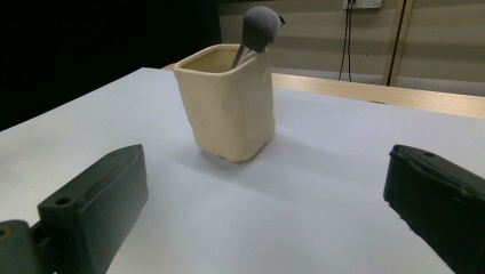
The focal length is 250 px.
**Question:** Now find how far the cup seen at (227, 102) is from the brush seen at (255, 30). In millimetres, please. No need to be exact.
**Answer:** 70 mm

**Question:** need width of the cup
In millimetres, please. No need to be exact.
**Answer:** 97 mm

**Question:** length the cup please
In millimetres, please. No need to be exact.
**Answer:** 139 mm

